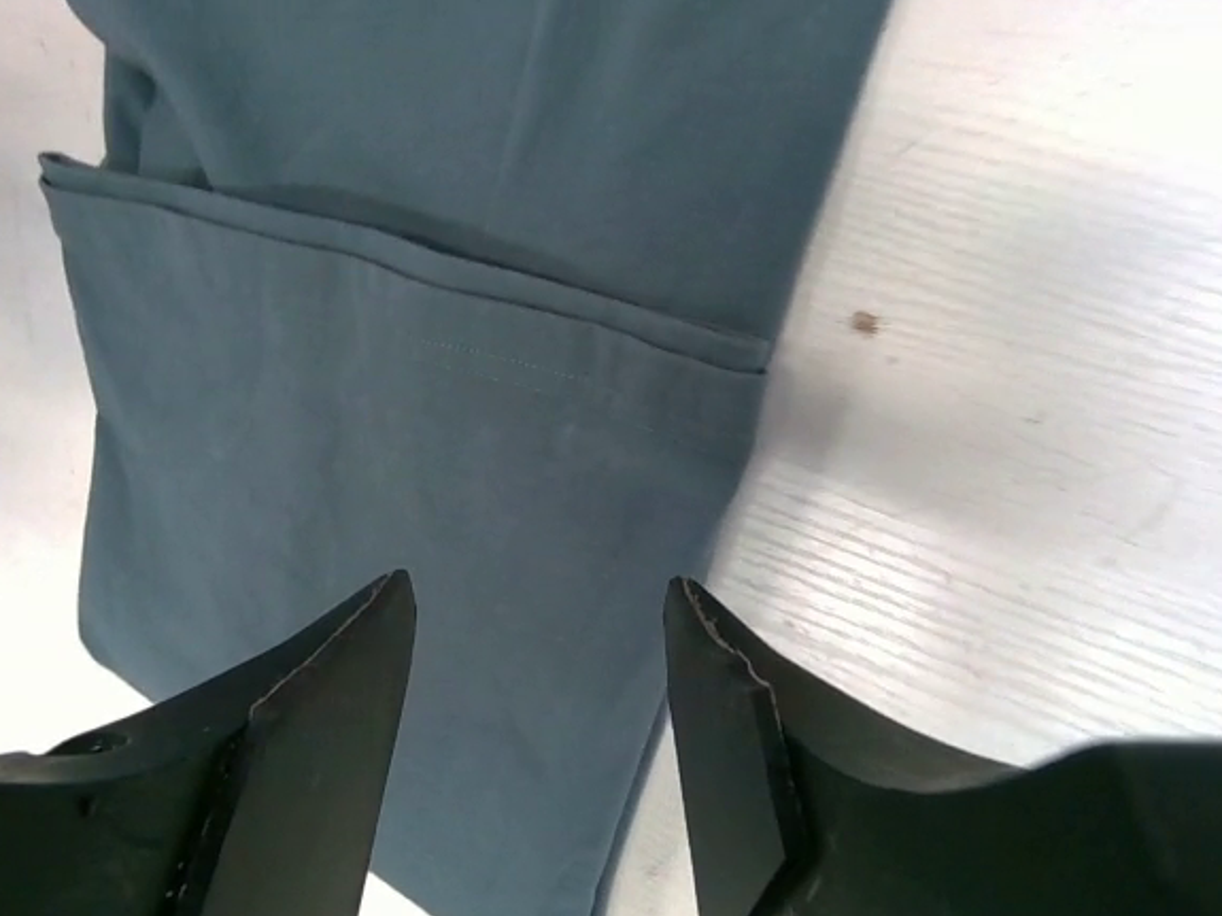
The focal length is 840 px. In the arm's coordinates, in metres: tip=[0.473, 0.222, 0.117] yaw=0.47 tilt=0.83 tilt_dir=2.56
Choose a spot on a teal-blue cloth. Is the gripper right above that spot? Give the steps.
Teal-blue cloth: at (432, 258)
Going straight down, the gripper lands at: (699, 512)
Offset right in the picture ~ -0.081 m
Offset up in the picture ~ 0.067 m
Picture right, in the arm's axes = (cos(yaw), sin(yaw)) = (cos(0.47), sin(0.47)) = (0.892, 0.453)
Picture up, in the arm's axes = (-sin(yaw), cos(yaw)) = (-0.453, 0.892)
Move = offset right * picture right + offset up * picture up = -0.081 * (0.892, 0.453) + 0.067 * (-0.453, 0.892) = (-0.103, 0.023) m
New position = tip + move = (0.473, 0.222) + (-0.103, 0.023) = (0.370, 0.245) m
Distance to move = sqrt((-0.103)**2 + 0.023**2) = 0.106 m
Lined up (within 0.02 m)? 0.106 >= 0.02, so no
